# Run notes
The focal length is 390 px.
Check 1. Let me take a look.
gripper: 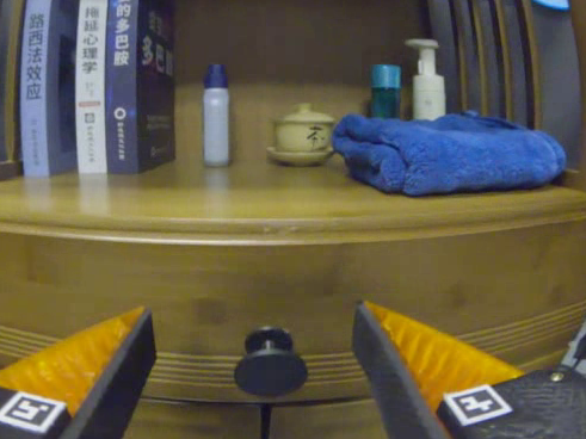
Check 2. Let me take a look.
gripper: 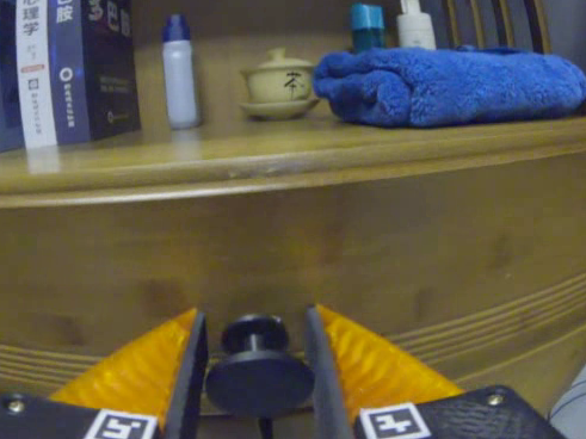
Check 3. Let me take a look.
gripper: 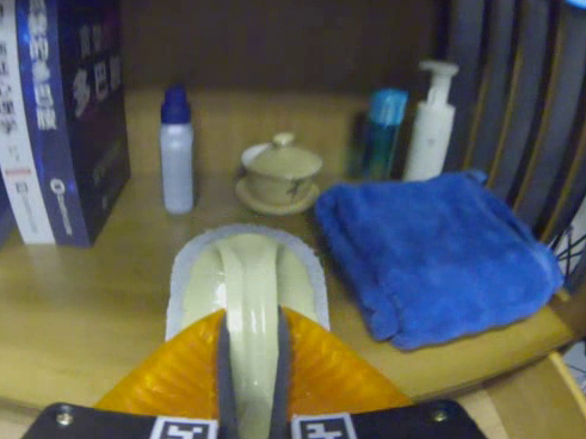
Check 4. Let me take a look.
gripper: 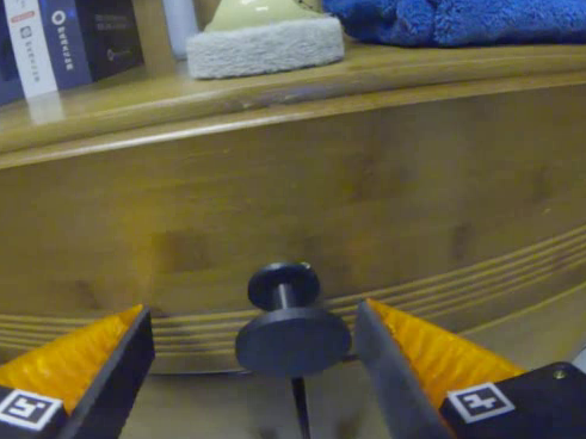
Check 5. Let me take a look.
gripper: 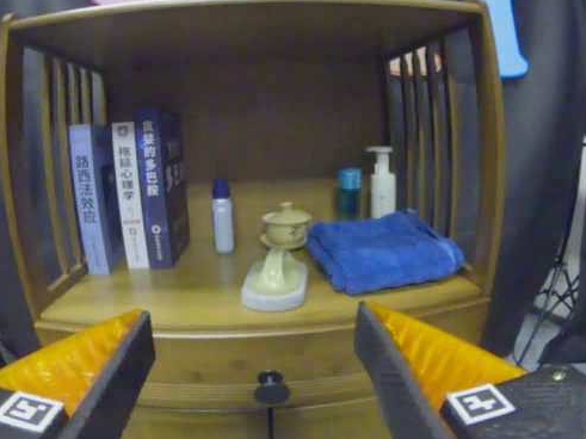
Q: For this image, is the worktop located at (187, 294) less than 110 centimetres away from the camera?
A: yes
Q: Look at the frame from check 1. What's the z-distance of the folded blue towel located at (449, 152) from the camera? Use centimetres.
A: roughly 27.1 centimetres
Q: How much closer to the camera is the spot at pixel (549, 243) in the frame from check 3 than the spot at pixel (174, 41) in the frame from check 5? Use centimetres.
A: 16.7 centimetres
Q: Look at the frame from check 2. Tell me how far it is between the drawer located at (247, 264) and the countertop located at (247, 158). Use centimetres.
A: roughly 4.7 centimetres
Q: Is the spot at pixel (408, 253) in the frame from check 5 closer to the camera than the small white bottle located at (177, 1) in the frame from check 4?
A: no
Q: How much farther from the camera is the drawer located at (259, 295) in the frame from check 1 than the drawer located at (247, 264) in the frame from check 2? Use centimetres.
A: 6.9 centimetres
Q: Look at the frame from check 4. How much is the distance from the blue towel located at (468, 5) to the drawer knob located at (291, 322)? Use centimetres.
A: roughly 18.9 centimetres
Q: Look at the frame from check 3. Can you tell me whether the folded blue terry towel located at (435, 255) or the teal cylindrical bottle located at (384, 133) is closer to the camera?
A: the folded blue terry towel
